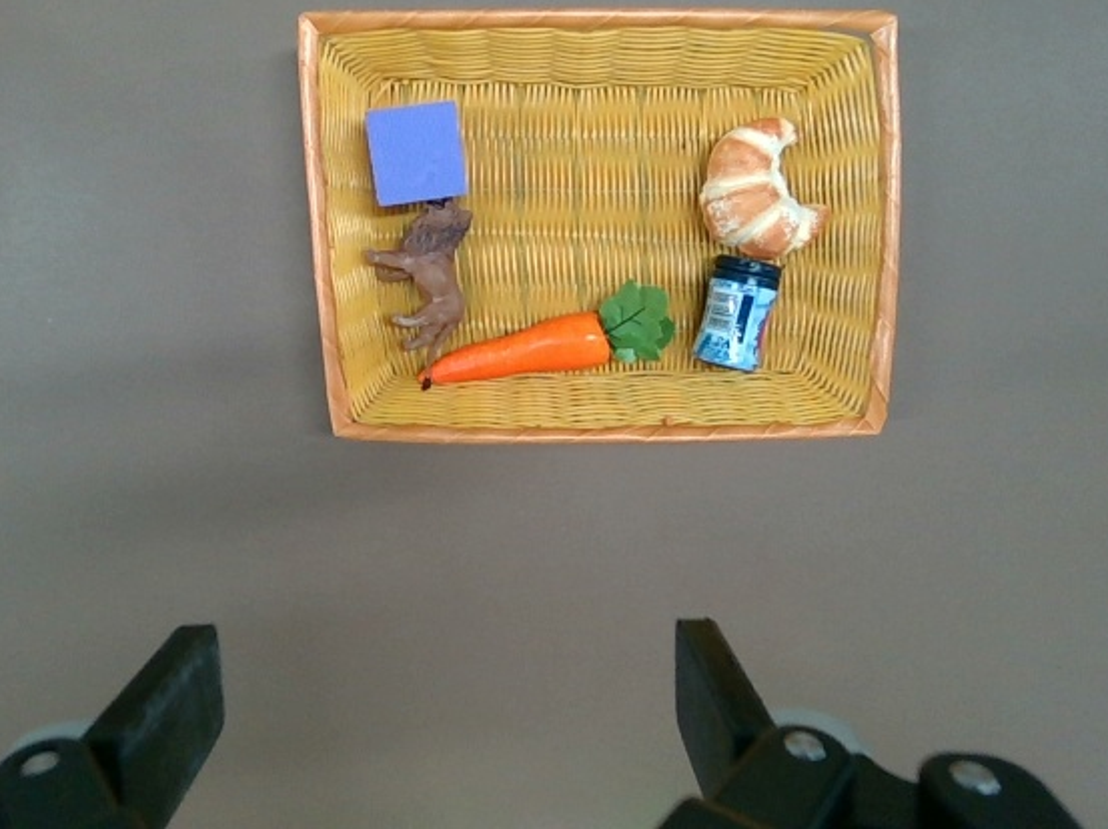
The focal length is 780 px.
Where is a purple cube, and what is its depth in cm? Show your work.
Location: (413, 139)
Edge pixels: (410, 107), (423, 200)
Apparent size = √((423 − 410)² + (200 − 107)²) = 94 px
Physical size ≈ 6.0 cm
Depth = focal length × physical size ÷ apparent size = 780 × 6.0 ÷ 94 = 49.8 cm
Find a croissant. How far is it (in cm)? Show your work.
Location: (752, 213)
Edge pixels: (732, 130), (782, 254)
Apparent size = √((782 − 732)² + (254 − 130)²) = 134 px
Physical size ≈ 9.3 cm
Depth = focal length × physical size ÷ apparent size = 780 × 9.3 ÷ 134 = 54.1 cm
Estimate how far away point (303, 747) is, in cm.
61.0
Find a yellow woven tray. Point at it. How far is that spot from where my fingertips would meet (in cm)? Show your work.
Where the fingertips would meet: pixel (450, 633), depth ≈ 16.4 cm
Yellow woven tray: pixel (598, 113), depth ≈ 55.7 cm
Ahead = object depth − fingertip depth = 55.7 − 16.4 = 39.3 cm
Right of the fingertips ≈ 8.0 cm
Down from the fingertips ≈ -23.1 cm
Straight-line distance = √(ahead² + right² + down²) = √(39.3² + 8.0² + (-23.1)²) = 46.3 cm
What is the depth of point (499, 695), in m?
0.60
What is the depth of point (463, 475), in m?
0.58
